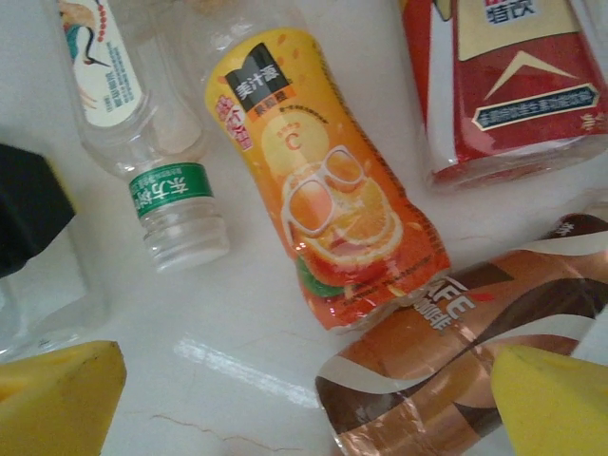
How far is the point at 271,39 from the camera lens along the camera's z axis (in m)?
0.16

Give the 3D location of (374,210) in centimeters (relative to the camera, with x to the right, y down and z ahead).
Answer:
(2.8, -0.7, 14.4)

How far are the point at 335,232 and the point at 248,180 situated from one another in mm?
89

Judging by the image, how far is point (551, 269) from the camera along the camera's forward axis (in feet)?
0.47

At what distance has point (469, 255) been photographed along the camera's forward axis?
0.617 ft

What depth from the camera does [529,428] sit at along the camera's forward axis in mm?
80

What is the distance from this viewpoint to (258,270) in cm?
21.3

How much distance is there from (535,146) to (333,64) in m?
0.12

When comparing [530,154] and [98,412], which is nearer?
[98,412]

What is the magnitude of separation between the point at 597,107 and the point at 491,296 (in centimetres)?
7.3

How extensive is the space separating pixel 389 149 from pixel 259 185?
77 mm

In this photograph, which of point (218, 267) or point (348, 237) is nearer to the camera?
point (348, 237)

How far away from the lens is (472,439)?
0.14 meters

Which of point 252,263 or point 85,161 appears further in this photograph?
point 85,161

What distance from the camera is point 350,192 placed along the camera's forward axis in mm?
145

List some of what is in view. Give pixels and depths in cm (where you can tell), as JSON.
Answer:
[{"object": "green-labelled clear bottle", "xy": [157, 152]}, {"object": "orange juice bottle", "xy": [323, 190], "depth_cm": 14.7}, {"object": "brown-labelled bottle", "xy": [475, 361], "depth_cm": 13.4}]

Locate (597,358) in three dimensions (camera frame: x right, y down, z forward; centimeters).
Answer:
(13.7, 6.1, 17.2)

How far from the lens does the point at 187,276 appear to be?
0.22 metres
